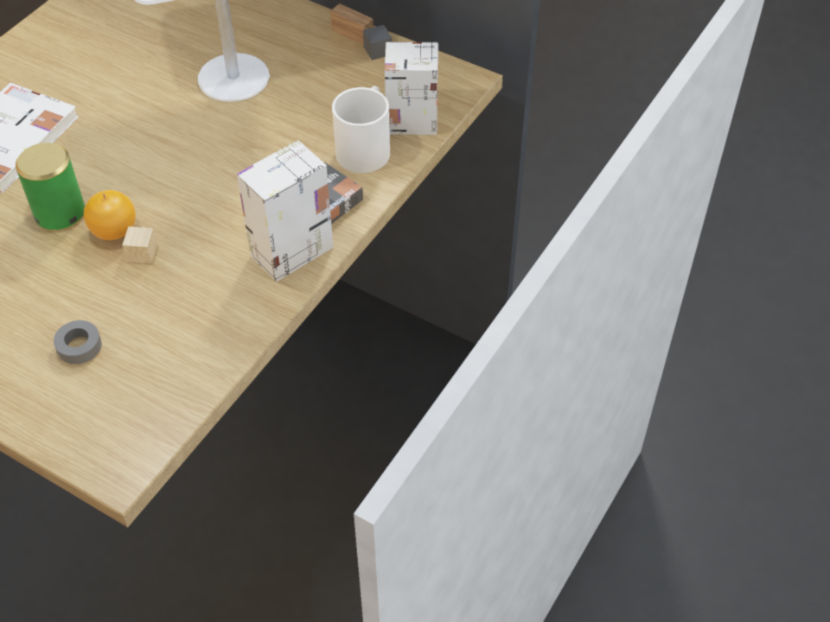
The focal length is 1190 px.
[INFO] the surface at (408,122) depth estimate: 1.81 m
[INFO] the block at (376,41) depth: 1.92 m
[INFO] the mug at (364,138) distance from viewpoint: 1.73 m
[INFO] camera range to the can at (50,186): 1.64 m
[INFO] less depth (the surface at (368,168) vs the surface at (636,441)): the surface at (368,168)
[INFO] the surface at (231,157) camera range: 1.80 m
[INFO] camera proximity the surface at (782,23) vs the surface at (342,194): the surface at (342,194)
